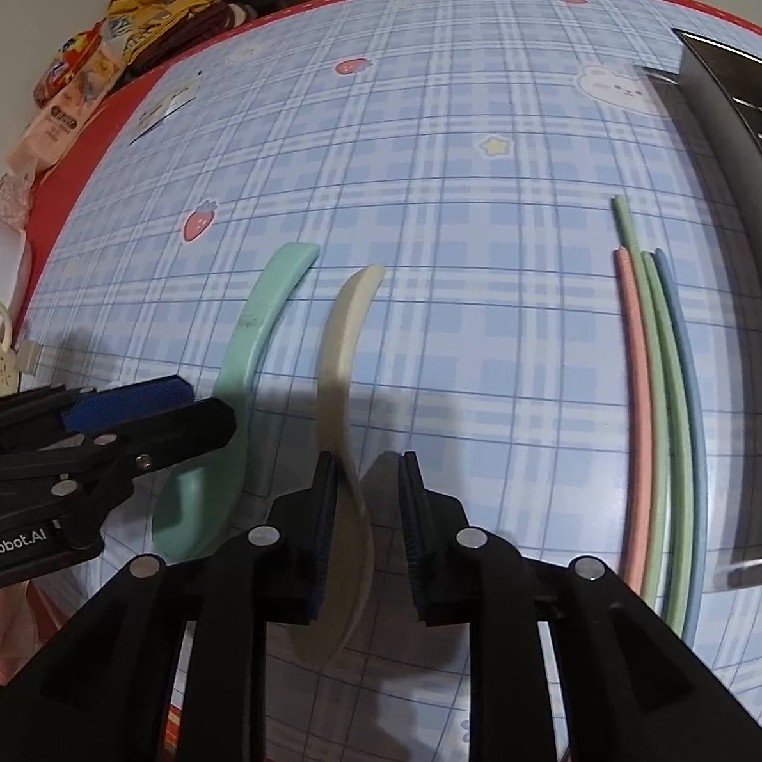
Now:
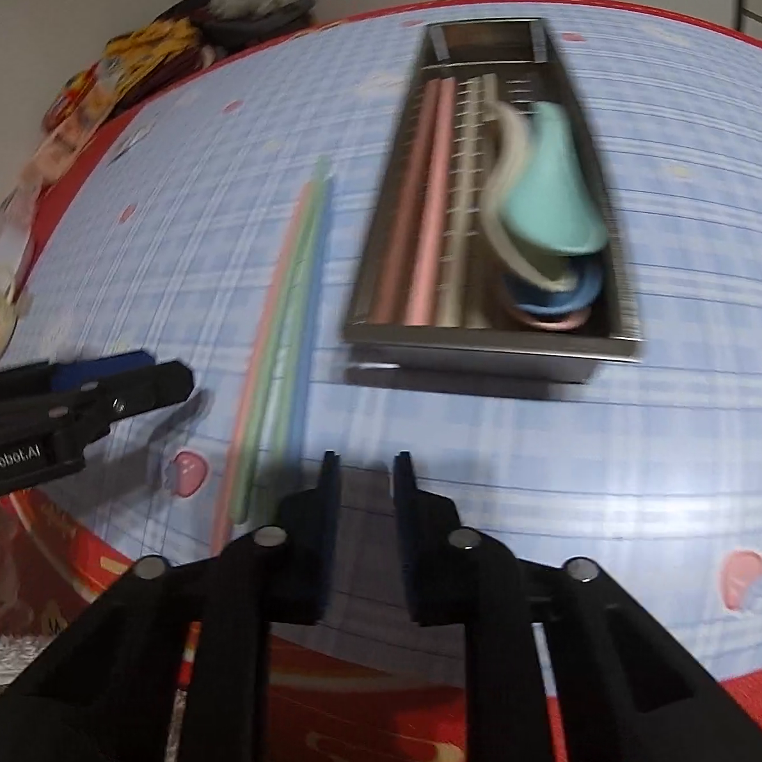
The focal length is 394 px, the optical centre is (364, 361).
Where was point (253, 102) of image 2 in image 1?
[389, 63]
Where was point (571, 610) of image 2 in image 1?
on the gripper
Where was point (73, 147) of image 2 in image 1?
[74, 122]
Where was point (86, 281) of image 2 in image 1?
[140, 343]
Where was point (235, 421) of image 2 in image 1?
hidden
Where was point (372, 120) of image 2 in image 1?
[642, 148]
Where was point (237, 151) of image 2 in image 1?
[412, 141]
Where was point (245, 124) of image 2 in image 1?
[397, 96]
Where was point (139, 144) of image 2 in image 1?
[181, 113]
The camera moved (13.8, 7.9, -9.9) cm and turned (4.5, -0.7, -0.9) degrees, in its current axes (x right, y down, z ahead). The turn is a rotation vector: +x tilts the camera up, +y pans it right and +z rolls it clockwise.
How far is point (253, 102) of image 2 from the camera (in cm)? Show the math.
In image 1: (389, 63)
Lens distortion: too large to triangulate
Depth by eye ≈ 33.1 cm
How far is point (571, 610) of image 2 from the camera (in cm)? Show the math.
In image 1: it moves with the camera, so can't triangulate
Depth by eye ≈ 5.6 cm
